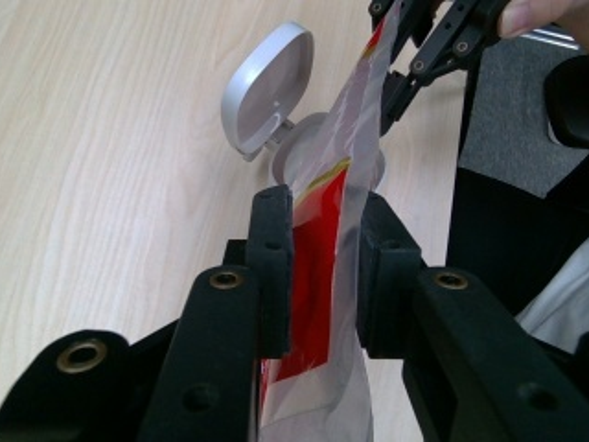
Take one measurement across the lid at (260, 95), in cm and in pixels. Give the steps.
Actual size ~ 7.6 cm
Edges: (226, 137), (310, 34)
Size in the image = sqrt((310 - 226)**2 + (137 - 34)**2) = 133 px
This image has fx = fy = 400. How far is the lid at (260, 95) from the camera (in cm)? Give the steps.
Distance from the camera = focal length * actual size / size in the image = 400 * 7.6 / 133 = 22.9 cm
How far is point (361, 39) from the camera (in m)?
0.424
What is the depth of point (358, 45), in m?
0.422
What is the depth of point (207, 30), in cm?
41.9
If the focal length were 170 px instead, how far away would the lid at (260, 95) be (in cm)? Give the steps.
Distance from the camera = focal length * actual size / size in the image = 170 * 7.6 / 133 = 9.7 cm
